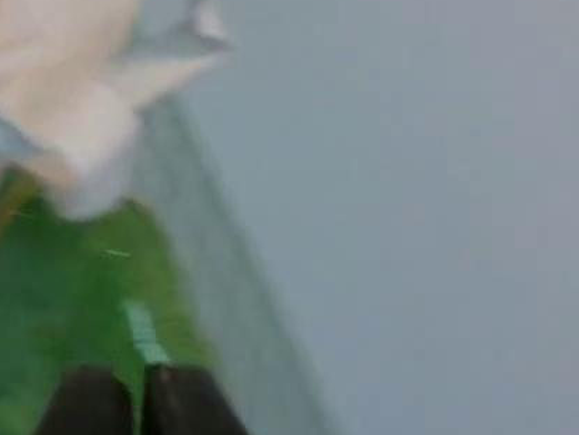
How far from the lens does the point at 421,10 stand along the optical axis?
632 millimetres

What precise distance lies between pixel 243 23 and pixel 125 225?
0.214 m

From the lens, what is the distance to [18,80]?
295mm

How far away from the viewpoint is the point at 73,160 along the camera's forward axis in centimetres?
29.0

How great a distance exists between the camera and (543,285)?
74.0 centimetres

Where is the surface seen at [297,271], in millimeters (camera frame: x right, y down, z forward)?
(5, 31, 750)

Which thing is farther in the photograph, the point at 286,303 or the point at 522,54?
the point at 286,303

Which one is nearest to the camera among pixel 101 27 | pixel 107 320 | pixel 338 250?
pixel 101 27

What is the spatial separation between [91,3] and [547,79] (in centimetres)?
37.7

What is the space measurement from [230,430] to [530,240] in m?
0.634

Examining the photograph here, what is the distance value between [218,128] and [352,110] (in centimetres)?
7.3

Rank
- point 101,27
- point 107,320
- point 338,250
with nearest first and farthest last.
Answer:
point 101,27, point 107,320, point 338,250

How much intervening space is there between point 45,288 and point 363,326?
1.174 feet

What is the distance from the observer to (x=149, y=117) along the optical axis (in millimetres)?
614

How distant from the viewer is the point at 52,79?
298 millimetres

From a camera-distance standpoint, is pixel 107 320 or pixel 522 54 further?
pixel 522 54

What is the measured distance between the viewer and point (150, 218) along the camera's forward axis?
47.0cm

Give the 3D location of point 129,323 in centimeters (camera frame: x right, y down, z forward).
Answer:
(-6.2, 4.1, 48.9)

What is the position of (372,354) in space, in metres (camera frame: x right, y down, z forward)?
(0.049, 0.083, 0.789)

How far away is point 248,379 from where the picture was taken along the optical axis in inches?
26.79

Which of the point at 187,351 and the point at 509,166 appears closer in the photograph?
the point at 187,351

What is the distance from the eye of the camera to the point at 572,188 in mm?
695

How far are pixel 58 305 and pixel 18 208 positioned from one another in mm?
76
